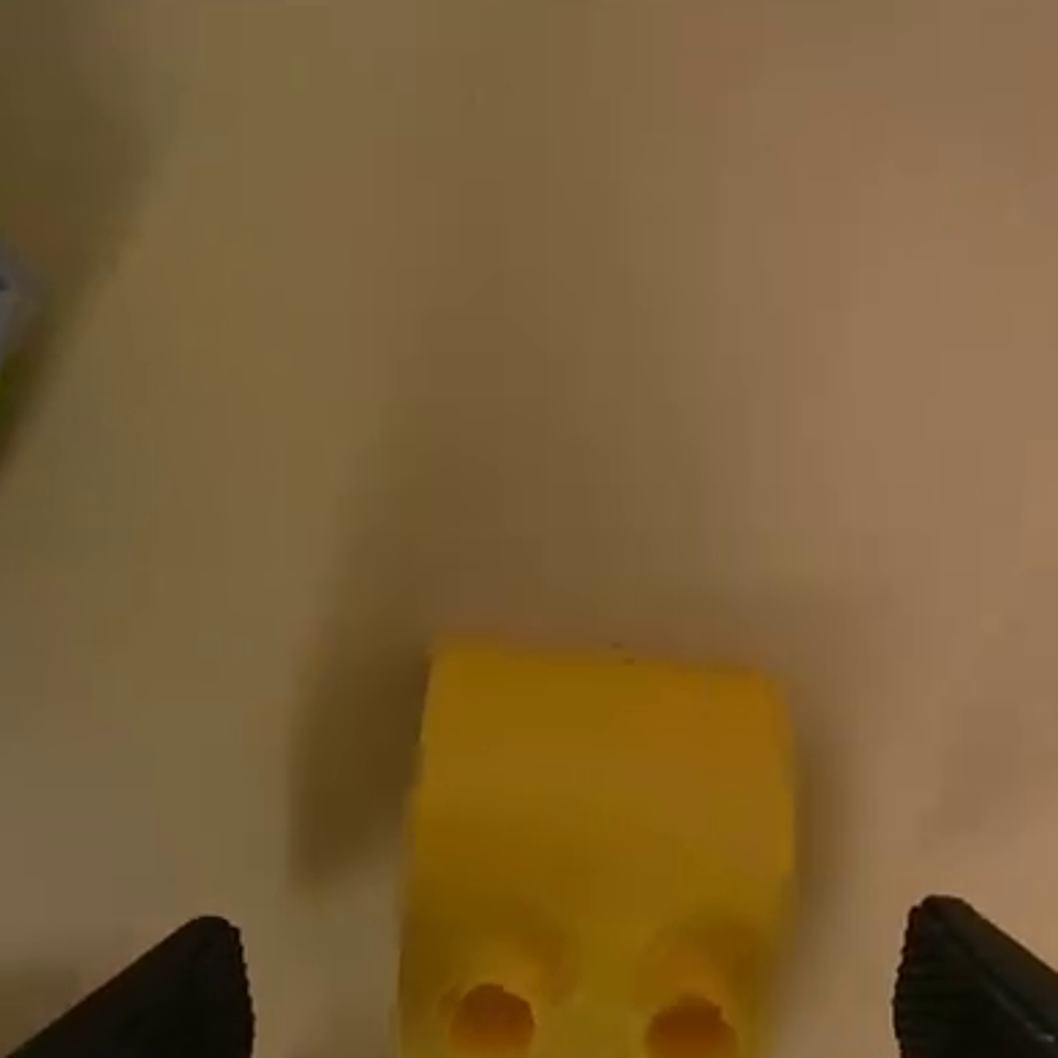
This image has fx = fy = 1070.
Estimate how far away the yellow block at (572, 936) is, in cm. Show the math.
Physical size: about 3.2 cm
Edges: (402, 929), (788, 947)
Size in the image = sqrt((788 - 402)^2 + (947 - 929)^2) = 386 px
Depth = focal length * physical size / size in the image = 1070 * 3.2 / 386 = 8.9 cm
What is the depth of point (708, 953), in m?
0.086
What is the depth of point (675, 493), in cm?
10.0
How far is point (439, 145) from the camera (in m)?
0.092
